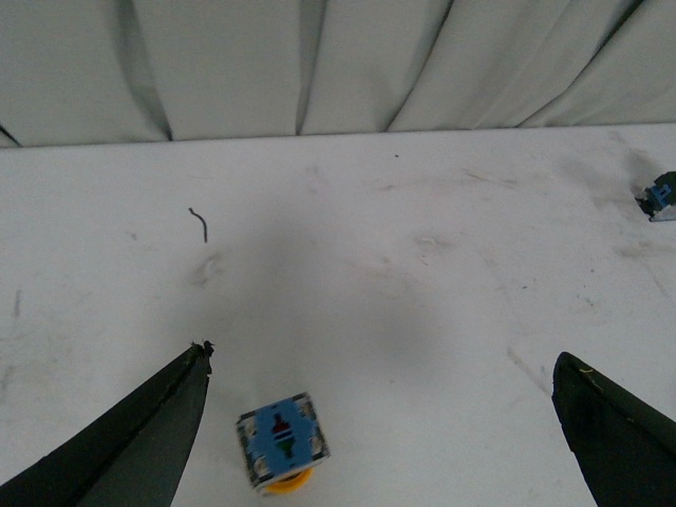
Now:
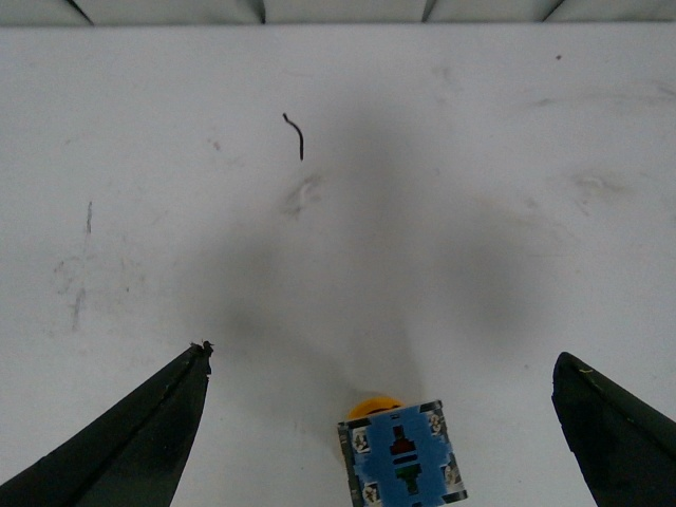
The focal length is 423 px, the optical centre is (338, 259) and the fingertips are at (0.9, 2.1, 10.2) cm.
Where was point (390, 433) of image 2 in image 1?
[271, 419]
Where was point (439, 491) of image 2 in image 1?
[309, 453]
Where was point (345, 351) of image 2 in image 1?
[249, 387]
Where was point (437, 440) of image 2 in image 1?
[306, 420]
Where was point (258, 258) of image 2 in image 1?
[172, 322]
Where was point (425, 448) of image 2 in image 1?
[297, 426]
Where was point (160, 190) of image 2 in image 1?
[83, 275]
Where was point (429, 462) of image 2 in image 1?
[300, 434]
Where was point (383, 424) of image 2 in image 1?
[266, 412]
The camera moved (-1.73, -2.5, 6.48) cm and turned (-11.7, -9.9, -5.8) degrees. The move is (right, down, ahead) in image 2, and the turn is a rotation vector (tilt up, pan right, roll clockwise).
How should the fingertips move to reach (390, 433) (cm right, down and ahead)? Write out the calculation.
Same point in image 1: (271, 419)
Lens distortion: small
With the camera's turn undone = (271, 419) rotated by (11.7, 9.9, 5.8) degrees = (336, 321)
Disparity in y = 321 - 433 = -112 px
Pixels from centre = 321 - 259 = 62 px
Depth = (focal length * move down - pixels from centre * move ahead) / disparity = (423 * (-2.5) - 62 * 6.48) / (-112) = (-1057.5 - 401.76) / (-112) = -1459.26 / (-112) = 13.0 cm
Right of the camera = (x - centre x) * depth / focal length = (390 - 338) * 13.0 / 423 = 1.6 cm
Down from the camera = (y - centre y) * depth / focal length = (433 - 259) * 13.0 / 423 = 5.3 cm
Offset = (right, down, depth) - fingertips = (1.6, 5.3, 13.0) - (0.9, 2.1, 10.2) = (0.7, 3.2, 2.8) cm
Between the fingers? no
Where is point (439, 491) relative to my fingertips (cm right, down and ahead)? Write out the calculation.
Same point in image 1: (309, 453)
Lens distortion: small
With the camera's turn undone = (309, 453) rotated by (11.7, 9.9, 5.8) degrees = (368, 356)
Disparity in y = 356 - 491 = -135 px
Pixels from centre = 356 - 259 = 97 px
Depth = (focal length * move down - pixels from centre * move ahead) / disparity = (423 * (-2.5) - 97 * 6.48) / (-135) = (-1057.5 - 628.56) / (-135) = -1686.06 / (-135) = 12.5 cm
Right of the camera = (x - centre x) * depth / focal length = (439 - 338) * 12.5 / 423 = 3.0 cm
Down from the camera = (y - centre y) * depth / focal length = (491 - 259) * 12.5 / 423 = 6.9 cm
Offset = (right, down, depth) - fingertips = (3.0, 6.9, 12.5) - (0.9, 2.1, 10.2) = (2.1, 4.8, 2.3) cm
Between the fingers? no
